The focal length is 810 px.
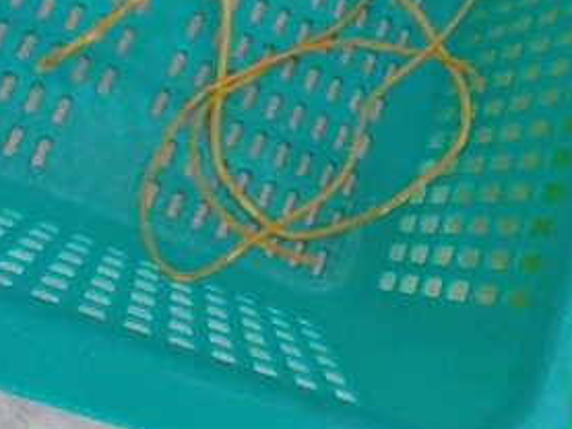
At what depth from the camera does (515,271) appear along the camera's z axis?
228mm

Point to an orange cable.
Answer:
(323, 48)

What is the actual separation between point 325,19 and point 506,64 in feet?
0.23

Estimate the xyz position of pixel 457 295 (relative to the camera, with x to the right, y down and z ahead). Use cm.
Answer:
(5.3, 2.5, 24.5)

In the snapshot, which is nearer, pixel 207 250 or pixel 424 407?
pixel 424 407

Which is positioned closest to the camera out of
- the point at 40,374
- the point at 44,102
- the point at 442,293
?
the point at 40,374

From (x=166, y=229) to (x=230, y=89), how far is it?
0.05 m

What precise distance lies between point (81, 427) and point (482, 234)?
0.14m

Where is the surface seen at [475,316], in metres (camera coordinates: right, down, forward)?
(0.056, 0.030, 0.233)

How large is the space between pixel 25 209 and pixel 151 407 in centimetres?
11.1

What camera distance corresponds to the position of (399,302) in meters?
0.27

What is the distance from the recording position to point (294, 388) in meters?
0.18

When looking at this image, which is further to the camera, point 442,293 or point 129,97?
point 129,97

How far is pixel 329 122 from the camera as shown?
29.6cm

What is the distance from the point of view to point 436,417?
199 millimetres

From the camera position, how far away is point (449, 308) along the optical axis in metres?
0.25

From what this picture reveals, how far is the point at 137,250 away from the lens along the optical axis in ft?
0.88

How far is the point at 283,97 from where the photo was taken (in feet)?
0.96

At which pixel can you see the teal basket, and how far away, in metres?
[178, 341], 0.191 metres
